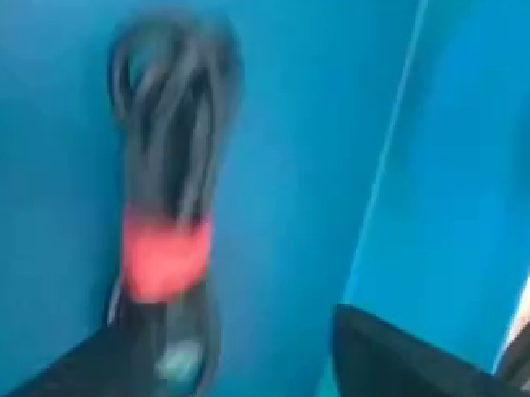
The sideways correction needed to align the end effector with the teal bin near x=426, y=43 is 75 millimetres to the right.
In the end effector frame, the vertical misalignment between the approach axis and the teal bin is 53 millimetres up.
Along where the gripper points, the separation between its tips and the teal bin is 112 millimetres.
